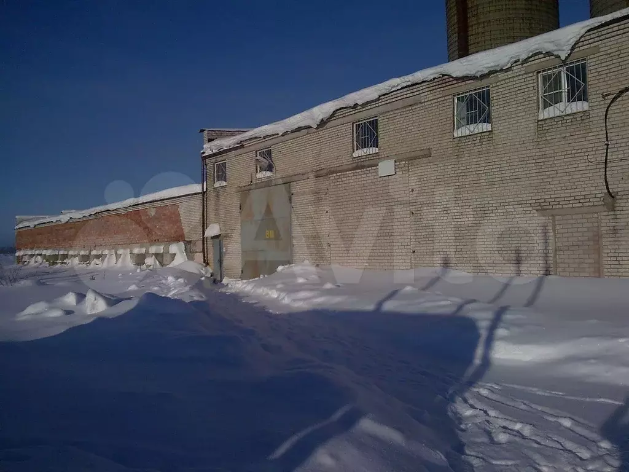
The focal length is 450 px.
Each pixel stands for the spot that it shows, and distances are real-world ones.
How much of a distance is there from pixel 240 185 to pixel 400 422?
14.9m

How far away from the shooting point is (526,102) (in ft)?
31.4

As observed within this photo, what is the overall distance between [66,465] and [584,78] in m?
10.2

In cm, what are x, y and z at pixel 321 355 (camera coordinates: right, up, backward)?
(9, -157, -589)

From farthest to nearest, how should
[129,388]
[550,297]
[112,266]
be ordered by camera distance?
[112,266] > [550,297] > [129,388]

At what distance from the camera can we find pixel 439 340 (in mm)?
6457

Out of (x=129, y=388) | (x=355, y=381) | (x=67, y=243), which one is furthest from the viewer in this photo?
(x=67, y=243)

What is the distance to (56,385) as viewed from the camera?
3.92m

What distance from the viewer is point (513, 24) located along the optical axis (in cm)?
1523

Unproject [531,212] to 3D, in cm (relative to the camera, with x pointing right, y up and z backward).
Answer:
(455, 48, -945)

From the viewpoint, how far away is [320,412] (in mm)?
3650

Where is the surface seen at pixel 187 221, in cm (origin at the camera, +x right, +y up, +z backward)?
(-577, 66, -2045)

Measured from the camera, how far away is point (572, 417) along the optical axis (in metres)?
3.85

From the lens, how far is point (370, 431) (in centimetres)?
327

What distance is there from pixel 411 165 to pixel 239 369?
825cm

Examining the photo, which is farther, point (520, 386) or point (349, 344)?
point (349, 344)

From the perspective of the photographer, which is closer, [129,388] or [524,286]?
[129,388]

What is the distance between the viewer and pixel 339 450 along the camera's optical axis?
293 cm

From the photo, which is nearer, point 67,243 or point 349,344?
point 349,344

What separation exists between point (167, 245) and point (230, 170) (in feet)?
18.9

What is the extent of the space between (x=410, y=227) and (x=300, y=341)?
19.3 ft

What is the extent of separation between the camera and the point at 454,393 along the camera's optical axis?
179 inches

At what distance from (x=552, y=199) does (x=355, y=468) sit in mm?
8156
